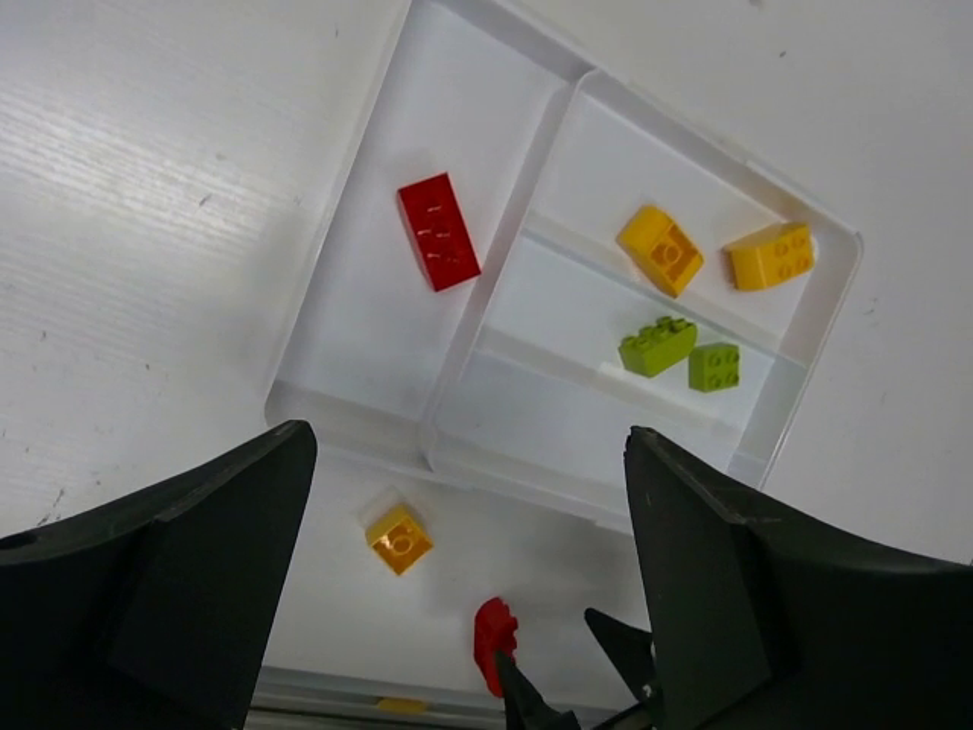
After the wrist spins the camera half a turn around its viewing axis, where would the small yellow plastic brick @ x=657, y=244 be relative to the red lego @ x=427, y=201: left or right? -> left
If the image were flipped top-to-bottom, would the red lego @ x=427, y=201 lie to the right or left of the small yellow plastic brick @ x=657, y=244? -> left
